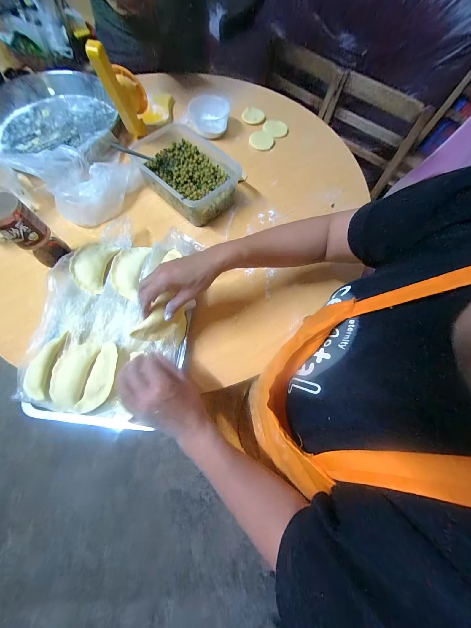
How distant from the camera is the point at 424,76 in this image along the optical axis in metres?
1.058

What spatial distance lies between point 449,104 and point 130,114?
138.8 centimetres

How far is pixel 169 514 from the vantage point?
3.335ft

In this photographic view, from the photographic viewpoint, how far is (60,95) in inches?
26.22

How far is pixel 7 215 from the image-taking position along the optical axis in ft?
1.166

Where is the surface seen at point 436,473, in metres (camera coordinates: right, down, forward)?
(0.106, 0.084, 0.120)

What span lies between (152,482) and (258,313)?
119.1 centimetres

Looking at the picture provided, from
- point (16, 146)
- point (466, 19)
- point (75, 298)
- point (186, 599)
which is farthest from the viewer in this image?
point (466, 19)

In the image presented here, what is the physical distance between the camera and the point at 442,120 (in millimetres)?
1059

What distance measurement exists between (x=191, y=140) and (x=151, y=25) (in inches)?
13.29

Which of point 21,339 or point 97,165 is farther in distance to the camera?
point 97,165

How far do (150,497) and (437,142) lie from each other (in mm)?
2232

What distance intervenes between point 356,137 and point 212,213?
814 mm

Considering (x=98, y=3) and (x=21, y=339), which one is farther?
(x=98, y=3)

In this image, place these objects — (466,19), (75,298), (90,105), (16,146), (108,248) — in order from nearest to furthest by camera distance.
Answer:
(75,298)
(108,248)
(16,146)
(90,105)
(466,19)

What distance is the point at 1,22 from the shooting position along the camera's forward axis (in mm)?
826

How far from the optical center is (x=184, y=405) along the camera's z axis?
309mm

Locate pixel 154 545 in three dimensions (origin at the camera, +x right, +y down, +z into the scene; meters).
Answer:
(-0.347, 0.989, 0.970)

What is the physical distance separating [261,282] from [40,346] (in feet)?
1.410

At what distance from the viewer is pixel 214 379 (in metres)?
0.423

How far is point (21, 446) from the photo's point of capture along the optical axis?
1.088m

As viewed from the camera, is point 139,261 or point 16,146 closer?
point 139,261

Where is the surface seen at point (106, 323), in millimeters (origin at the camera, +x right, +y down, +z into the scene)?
(-234, 17, 411)
